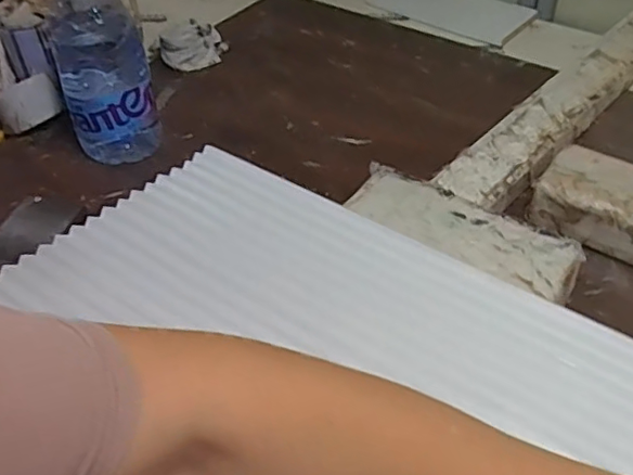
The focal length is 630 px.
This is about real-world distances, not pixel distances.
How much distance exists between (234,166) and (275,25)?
2.144ft

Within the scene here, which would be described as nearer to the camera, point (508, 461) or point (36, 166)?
point (508, 461)

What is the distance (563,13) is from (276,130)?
66.7cm

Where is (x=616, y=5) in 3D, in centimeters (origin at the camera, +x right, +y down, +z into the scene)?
(56.3, -43.5, 113.8)

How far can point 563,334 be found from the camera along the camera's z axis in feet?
1.513

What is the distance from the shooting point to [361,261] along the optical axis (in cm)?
53.5

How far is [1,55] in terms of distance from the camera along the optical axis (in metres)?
1.057

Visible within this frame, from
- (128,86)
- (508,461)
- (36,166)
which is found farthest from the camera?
(36,166)

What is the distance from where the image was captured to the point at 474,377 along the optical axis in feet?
1.498

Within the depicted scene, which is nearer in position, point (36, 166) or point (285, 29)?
point (36, 166)

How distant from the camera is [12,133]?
0.944m

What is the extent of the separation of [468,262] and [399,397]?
0.926ft

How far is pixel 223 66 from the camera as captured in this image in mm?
1098

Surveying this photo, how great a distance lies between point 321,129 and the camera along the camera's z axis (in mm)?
920

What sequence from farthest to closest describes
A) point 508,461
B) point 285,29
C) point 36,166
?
point 285,29 > point 36,166 > point 508,461

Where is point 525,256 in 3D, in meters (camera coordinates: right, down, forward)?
(0.184, 0.017, 0.543)

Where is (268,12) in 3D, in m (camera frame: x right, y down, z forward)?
(-0.097, -0.458, 1.277)

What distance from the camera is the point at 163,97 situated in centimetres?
101.9

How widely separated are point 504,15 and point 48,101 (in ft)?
2.724

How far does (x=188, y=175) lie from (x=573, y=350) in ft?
1.318

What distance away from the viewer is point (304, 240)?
56.0 cm

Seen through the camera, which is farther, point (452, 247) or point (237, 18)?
point (237, 18)

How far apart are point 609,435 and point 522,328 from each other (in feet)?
0.309
